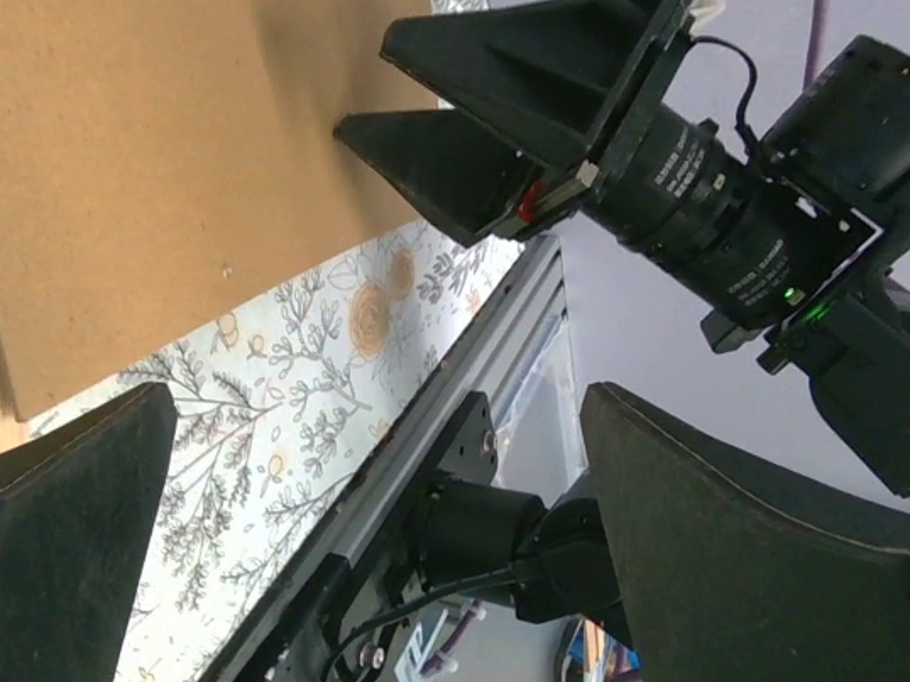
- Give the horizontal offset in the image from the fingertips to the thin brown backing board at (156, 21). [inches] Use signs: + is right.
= -3.0
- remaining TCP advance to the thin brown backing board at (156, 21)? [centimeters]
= 14.2
